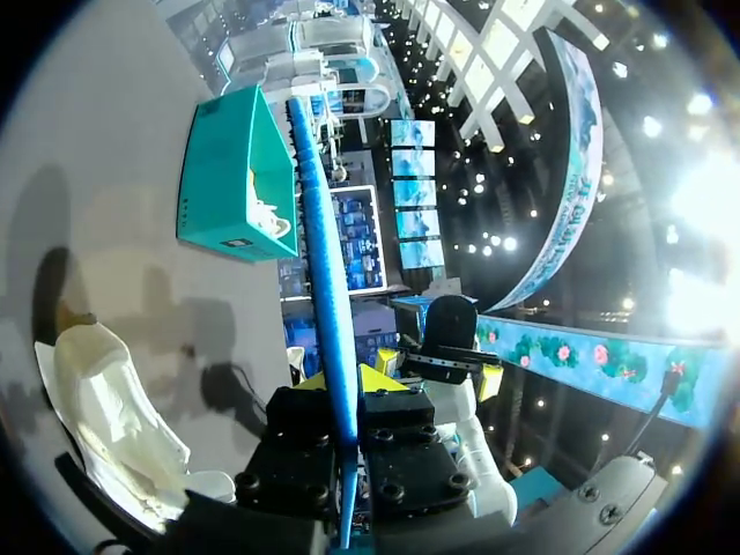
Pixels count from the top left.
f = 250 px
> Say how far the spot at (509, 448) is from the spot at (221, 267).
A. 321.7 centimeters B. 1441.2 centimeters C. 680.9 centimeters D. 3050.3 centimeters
C.
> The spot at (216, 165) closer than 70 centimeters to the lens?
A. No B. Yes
B.
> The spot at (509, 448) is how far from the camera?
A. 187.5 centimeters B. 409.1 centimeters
B.
